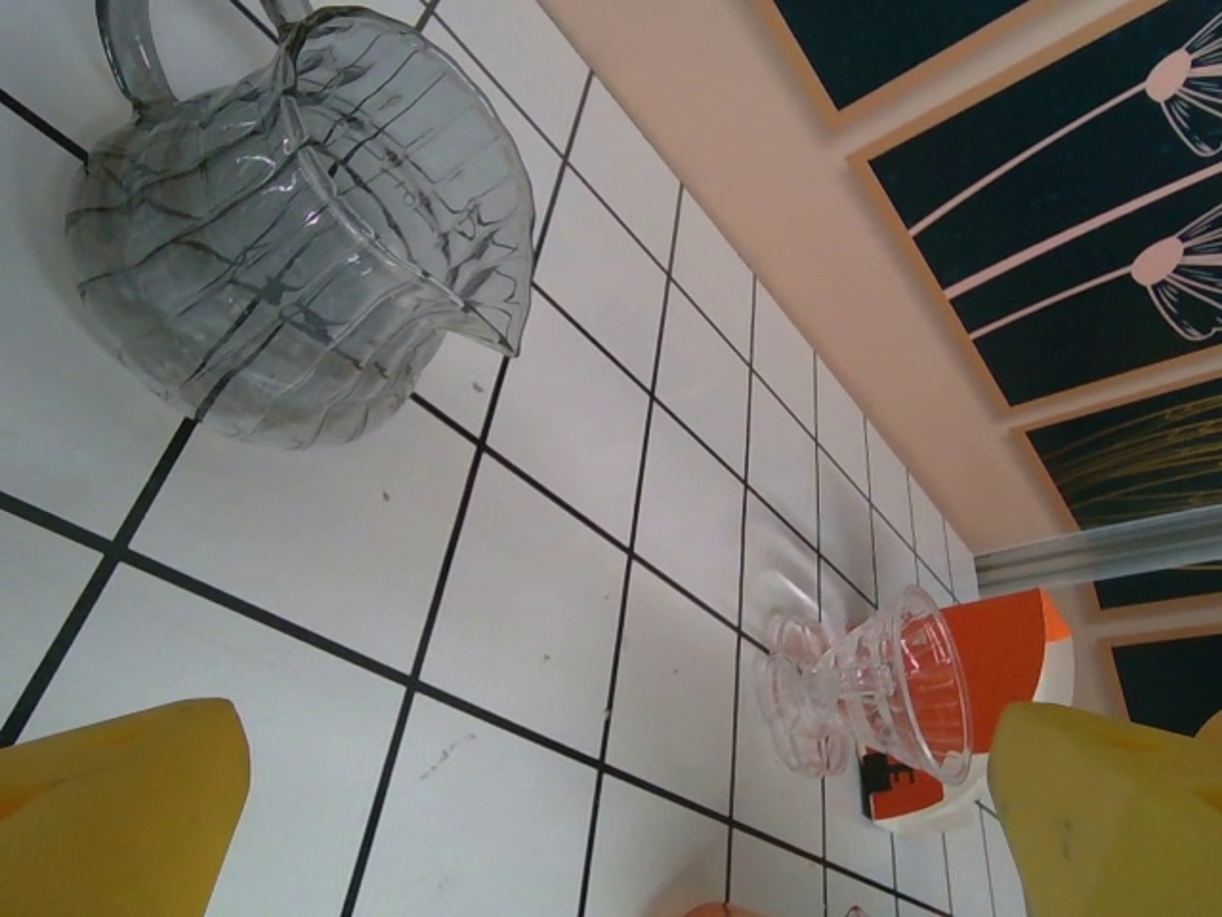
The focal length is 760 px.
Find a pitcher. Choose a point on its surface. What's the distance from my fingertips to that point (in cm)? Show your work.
Where the fingertips would meet: pixel (618, 738), depth ≈ 9.4 cm
Pitcher: pixel (287, 230), depth ≈ 17.4 cm
Ahead = object depth − fingertip depth = 17.4 − 9.4 = 8.0 cm
Right of the fingertips ≈ -7.6 cm
Down from the fingertips ≈ -8.8 cm
Total distance = √(ahead² + right² + down²) = √(8.0² + (-7.6)² + (-8.8)²) = 14.1 cm
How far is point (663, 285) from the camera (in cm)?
47.2
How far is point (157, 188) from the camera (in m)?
0.184
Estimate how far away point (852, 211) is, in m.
0.542
